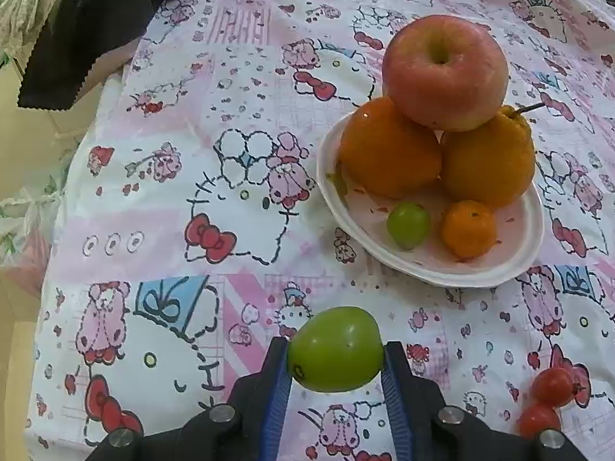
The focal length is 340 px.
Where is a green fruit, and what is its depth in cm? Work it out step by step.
Pixel: (336, 349)
Edges: (287, 350), (384, 350)
Size in pixels = 384 − 287 = 97 px
Real size ≈ 3.3 cm
Depth = focal length × real size ÷ size in pixels = 340 × 3.3 ÷ 97 = 11.6 cm
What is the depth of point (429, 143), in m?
0.23
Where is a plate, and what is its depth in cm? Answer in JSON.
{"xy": [528, 240], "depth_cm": 24.7}
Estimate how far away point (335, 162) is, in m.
0.26
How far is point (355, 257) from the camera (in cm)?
23.9
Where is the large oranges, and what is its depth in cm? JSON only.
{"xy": [389, 149], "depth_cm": 22.8}
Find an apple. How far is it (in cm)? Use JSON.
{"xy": [444, 71], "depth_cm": 16.8}
